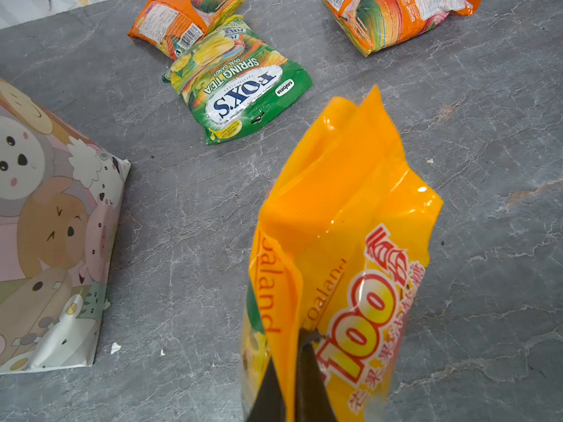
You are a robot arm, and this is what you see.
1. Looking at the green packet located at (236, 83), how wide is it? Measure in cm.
Around 12.1 cm.
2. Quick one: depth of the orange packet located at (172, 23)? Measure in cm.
Around 33.2 cm.
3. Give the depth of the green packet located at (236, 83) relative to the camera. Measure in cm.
Around 26.9 cm.
